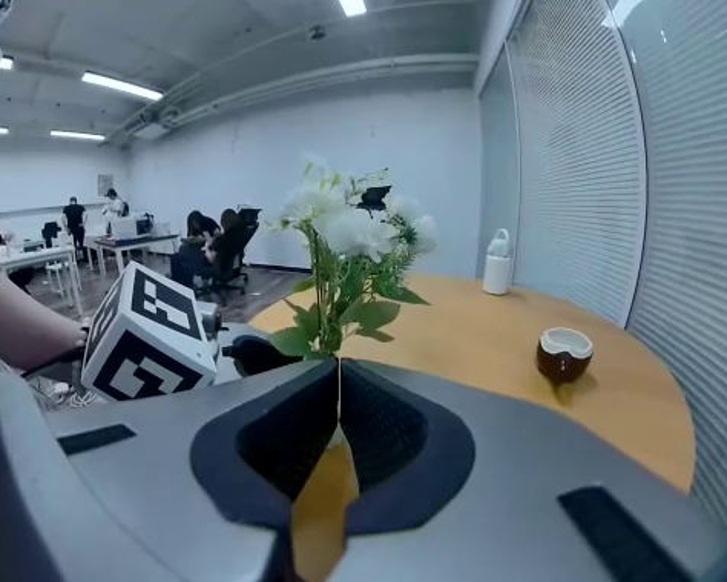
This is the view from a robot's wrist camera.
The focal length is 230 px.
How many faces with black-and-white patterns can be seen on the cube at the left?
Two faces

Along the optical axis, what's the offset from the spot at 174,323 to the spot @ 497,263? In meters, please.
Approximately 0.59 meters.

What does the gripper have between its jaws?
It appears to be holding a bunch of white flowers with green leaves by the stem.

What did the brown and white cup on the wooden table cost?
I can't tell what the cup cost from a photo.

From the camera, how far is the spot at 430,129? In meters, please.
2.38 meters, roughly.

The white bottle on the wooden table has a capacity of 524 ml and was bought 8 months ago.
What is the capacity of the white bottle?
The white bottle has a capacity of 524 ml.

